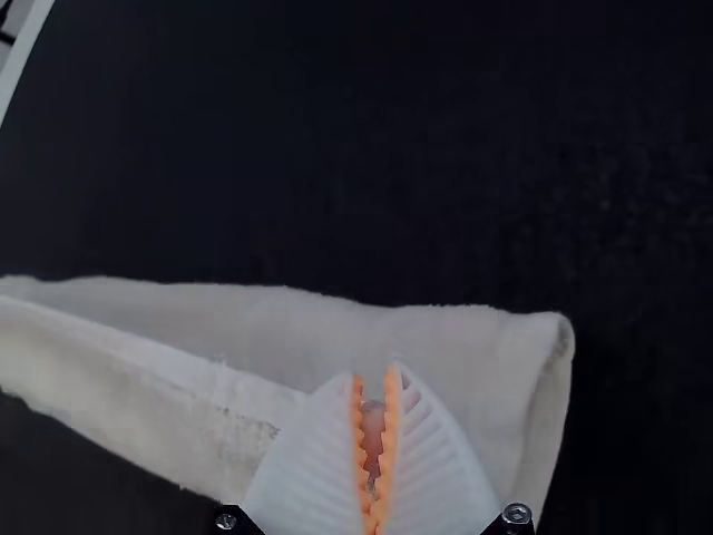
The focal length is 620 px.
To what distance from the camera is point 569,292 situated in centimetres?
20.8

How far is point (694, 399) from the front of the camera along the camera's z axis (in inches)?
6.79

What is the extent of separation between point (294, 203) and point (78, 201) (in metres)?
0.234

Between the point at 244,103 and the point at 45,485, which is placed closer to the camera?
the point at 244,103

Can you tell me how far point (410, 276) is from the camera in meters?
0.247

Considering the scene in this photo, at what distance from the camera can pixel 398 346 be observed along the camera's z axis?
0.733 feet

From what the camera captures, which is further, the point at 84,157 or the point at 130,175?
the point at 84,157

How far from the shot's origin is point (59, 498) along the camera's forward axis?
0.364 m

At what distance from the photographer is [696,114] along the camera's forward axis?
7.58 inches

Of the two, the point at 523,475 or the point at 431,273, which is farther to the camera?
the point at 431,273

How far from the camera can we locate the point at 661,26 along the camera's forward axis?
0.681 ft

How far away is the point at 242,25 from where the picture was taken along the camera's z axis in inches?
14.34

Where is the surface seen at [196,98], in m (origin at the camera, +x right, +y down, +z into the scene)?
(-0.108, -0.116, 0.368)

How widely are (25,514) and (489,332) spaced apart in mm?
412

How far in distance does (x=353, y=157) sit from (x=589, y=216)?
0.116 meters

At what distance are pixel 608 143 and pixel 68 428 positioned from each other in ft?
1.219

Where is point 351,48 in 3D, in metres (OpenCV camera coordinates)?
(-0.007, -0.119, 0.300)

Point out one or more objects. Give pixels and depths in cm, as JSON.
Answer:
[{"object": "towel", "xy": [468, 369], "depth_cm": 20.3}]
